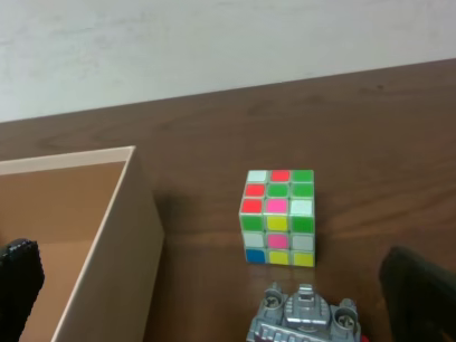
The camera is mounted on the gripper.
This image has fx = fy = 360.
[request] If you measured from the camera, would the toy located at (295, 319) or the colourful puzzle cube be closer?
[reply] toy
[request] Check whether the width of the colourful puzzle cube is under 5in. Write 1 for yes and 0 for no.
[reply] 1
